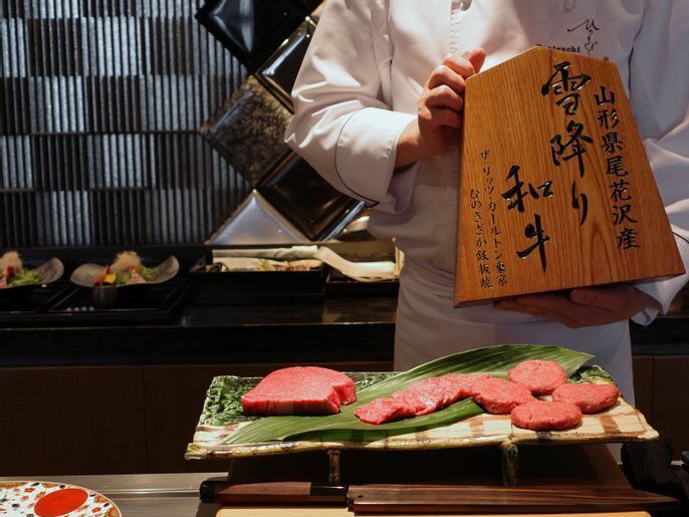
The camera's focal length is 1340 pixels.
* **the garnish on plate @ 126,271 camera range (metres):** 2.1
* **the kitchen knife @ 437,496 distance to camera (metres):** 1.2
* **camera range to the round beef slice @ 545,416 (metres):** 1.2
